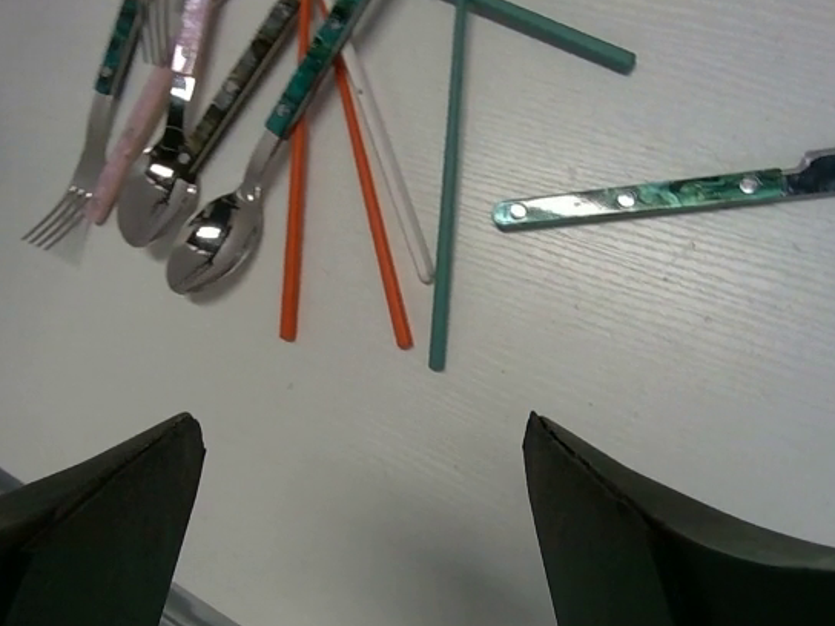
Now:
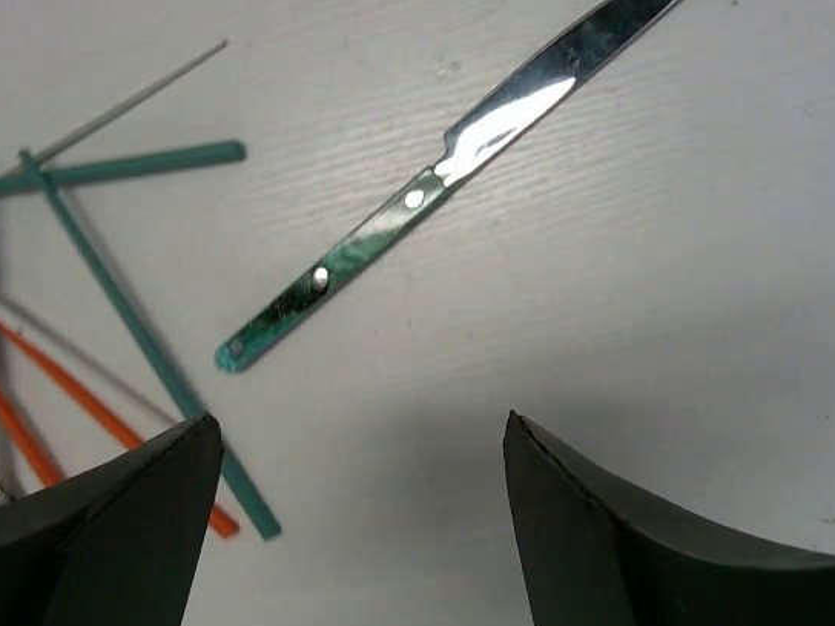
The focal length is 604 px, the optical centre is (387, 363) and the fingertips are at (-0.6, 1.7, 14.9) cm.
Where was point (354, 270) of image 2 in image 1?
[656, 210]
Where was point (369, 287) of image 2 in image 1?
[656, 231]
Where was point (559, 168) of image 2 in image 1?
out of view
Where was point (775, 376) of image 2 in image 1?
out of view
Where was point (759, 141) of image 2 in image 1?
out of view
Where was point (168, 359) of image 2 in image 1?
[456, 184]
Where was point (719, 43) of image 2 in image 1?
out of view
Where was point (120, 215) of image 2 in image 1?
[493, 56]
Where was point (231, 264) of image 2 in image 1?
[556, 146]
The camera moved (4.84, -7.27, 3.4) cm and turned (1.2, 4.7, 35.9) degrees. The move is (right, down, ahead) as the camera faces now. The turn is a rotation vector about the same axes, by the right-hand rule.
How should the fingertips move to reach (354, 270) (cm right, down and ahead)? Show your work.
Match in image 1: (656, 210)
Lens distortion: small
Corrected for the turn = (656, 210) rotated by (-1.2, -4.7, -35.9) degrees = (469, 117)
Disparity in y = 117 - 270 = -153 px
Pixels from centre = 117 - 363 = -246 px
Depth = (focal length * move down - pixels from centre * move ahead) / disparity = (604 * (-7.27) - (-246) * 3.4) / (-153) = (-4391.08 - (-836.4)) / (-153) = -3554.68 / (-153) = 23.2 cm
Right of the camera = (x - centre x) * depth / focal length = (354 - 387) * 23.2 / 604 = -1.3 cm
Down from the camera = (y - centre y) * depth / focal length = (270 - 363) * 23.2 / 604 = -3.6 cm
Offset = (right, down, depth) - fingertips = (-1.3, -3.6, 23.2) - (-0.6, 1.7, 14.9) = (-0.7, -5.3, 8.3) cm
Would closing now pinch that exact spot? no
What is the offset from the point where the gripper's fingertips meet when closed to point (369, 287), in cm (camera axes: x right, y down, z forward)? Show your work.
Match in image 1: (656, 231)
Lens distortion: small
Corrected for the turn = (656, 231) rotated by (-1.2, -4.7, -35.9) degrees = (481, 133)
Disparity in y = 133 - 287 = -154 px
Pixels from centre = 133 - 363 = -230 px
Depth = (focal length * move down - pixels from centre * move ahead) / disparity = (604 * (-7.27) - (-230) * 3.4) / (-154) = (-4391.08 - (-782)) / (-154) = -3609.08 / (-154) = 23.4 cm
Right of the camera = (x - centre x) * depth / focal length = (369 - 387) * 23.4 / 604 = -0.7 cm
Down from the camera = (y - centre y) * depth / focal length = (287 - 363) * 23.4 / 604 = -2.9 cm
Offset = (right, down, depth) - fingertips = (-0.7, -2.9, 23.4) - (-0.6, 1.7, 14.9) = (-0.1, -4.6, 8.5) cm
Would closing now pinch that exact spot? no
